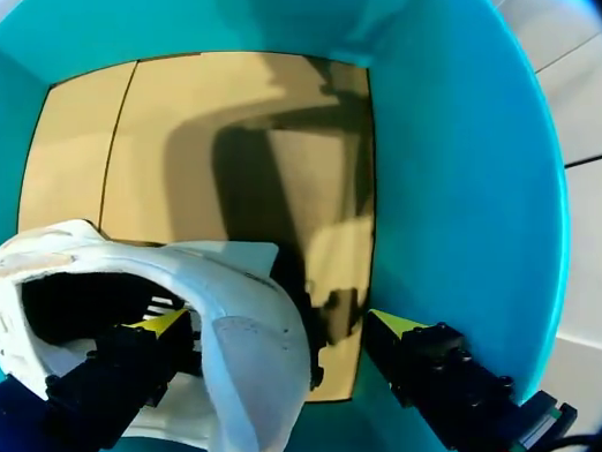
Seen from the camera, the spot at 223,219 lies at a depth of 16 cm.
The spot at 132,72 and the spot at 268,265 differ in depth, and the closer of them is the spot at 268,265.
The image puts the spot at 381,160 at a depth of 16 cm.
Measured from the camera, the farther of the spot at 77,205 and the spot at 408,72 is the spot at 77,205.
